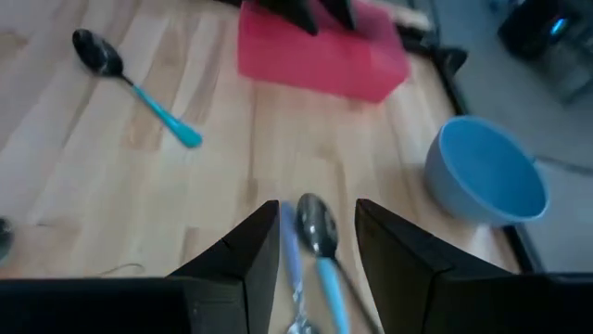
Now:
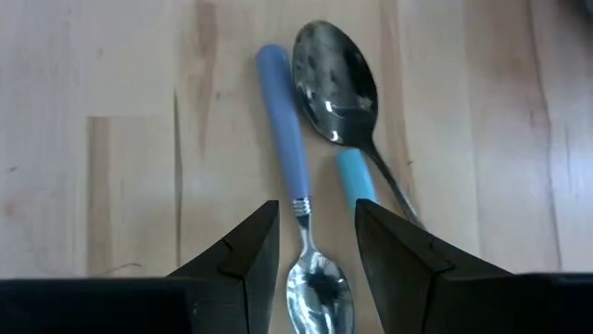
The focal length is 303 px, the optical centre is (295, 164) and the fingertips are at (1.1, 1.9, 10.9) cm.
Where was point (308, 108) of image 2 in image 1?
[302, 231]
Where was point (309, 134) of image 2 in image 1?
[302, 248]
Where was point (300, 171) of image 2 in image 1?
[297, 266]
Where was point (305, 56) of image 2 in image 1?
[303, 206]
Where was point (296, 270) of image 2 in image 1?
[293, 328]
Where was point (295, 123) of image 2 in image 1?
[295, 239]
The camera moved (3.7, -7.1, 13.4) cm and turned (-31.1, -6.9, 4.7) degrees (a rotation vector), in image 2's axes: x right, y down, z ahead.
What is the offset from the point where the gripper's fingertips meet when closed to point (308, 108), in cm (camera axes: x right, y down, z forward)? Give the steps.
In image 1: (302, 231)
Lens distortion: small
Corrected for the turn = (302, 231) rotated by (31.1, 6.9, -4.7) degrees = (339, 59)
Shift in y = 59 - 108 = -49 px
Pixels from centre = 59 - 164 = -105 px
Depth = (focal length * move down - pixels from centre * move ahead) / shift = (303 * (-7.1) - (-105) * 13.4) / (-49) = (-2151.3 - (-1407)) / (-49) = -744.3 / (-49) = 15.2 cm
Right of the camera = (x - centre x) * depth / focal length = (308 - 295) * 15.2 / 303 = 0.7 cm
Down from the camera = (y - centre y) * depth / focal length = (108 - 164) * 15.2 / 303 = -2.8 cm
Offset = (right, down, depth) - fingertips = (0.7, -2.8, 15.2) - (1.1, 1.9, 10.9) = (-0.4, -4.7, 4.3) cm
Would the fingertips close on that exact spot? no
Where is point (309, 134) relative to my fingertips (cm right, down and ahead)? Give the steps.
In image 1: (302, 248)
Lens distortion: small
Corrected for the turn = (302, 248) rotated by (31.1, 6.9, -4.7) degrees = (340, 77)
Shift in y = 77 - 134 = -57 px
Pixels from centre = 77 - 164 = -87 px
Depth = (focal length * move down - pixels from centre * move ahead) / shift = (303 * (-7.1) - (-87) * 13.4) / (-57) = (-2151.3 - (-1165.8)) / (-57) = -985.5 / (-57) = 17.3 cm
Right of the camera = (x - centre x) * depth / focal length = (309 - 295) * 17.3 / 303 = 0.8 cm
Down from the camera = (y - centre y) * depth / focal length = (134 - 164) * 17.3 / 303 = -1.7 cm
Offset = (right, down, depth) - fingertips = (0.8, -1.7, 17.3) - (1.1, 1.9, 10.9) = (-0.3, -3.6, 6.4) cm
Would the fingertips close on that exact spot? no
